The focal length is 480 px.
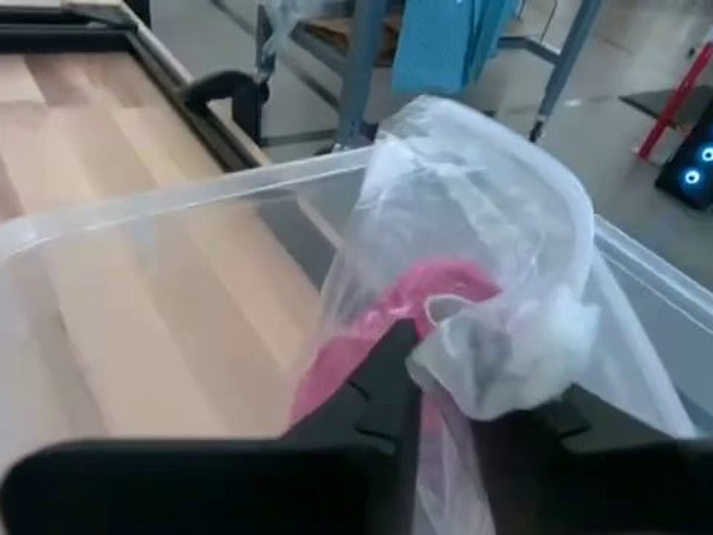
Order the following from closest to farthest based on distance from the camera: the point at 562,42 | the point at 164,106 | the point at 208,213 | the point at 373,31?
1. the point at 208,213
2. the point at 164,106
3. the point at 373,31
4. the point at 562,42

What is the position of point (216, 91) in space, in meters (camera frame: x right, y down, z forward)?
(-0.129, -0.162, 0.452)

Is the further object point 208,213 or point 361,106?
point 361,106

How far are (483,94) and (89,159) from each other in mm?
2593

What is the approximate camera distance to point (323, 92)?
2142 mm

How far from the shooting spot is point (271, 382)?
10.70 inches

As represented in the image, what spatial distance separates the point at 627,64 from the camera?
3.66 m

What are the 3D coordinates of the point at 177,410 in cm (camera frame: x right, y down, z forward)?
(-9.0, 7.3, 25.1)

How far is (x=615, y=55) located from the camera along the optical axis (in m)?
3.80

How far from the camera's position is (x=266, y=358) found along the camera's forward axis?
283 mm

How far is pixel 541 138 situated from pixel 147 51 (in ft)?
7.11

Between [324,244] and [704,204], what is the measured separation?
7.658 feet

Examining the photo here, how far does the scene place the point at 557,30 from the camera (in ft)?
7.52

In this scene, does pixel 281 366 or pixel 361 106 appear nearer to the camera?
pixel 281 366

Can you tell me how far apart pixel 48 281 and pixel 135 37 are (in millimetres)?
360

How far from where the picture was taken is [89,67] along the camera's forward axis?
0.50 m

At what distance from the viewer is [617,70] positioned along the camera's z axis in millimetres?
3460
